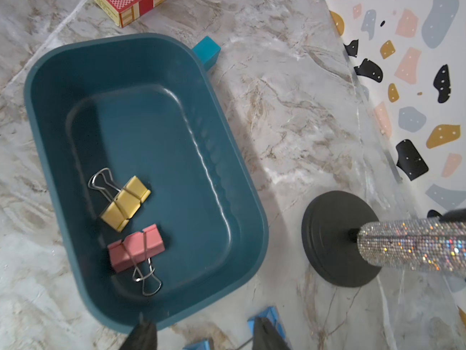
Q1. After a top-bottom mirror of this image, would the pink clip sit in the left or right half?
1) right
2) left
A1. 2

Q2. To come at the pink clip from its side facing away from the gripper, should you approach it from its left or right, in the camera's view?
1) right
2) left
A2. 2

